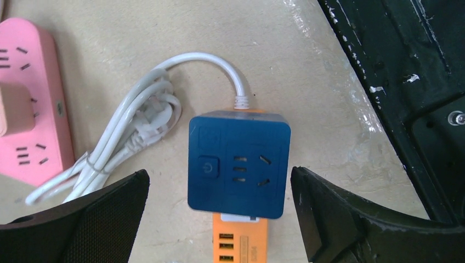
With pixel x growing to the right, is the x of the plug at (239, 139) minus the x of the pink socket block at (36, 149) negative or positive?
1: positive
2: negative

1

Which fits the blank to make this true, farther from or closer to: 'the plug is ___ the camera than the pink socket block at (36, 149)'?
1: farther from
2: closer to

2

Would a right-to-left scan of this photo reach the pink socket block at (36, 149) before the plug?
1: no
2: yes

1

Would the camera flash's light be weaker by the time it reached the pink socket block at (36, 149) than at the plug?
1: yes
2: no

1

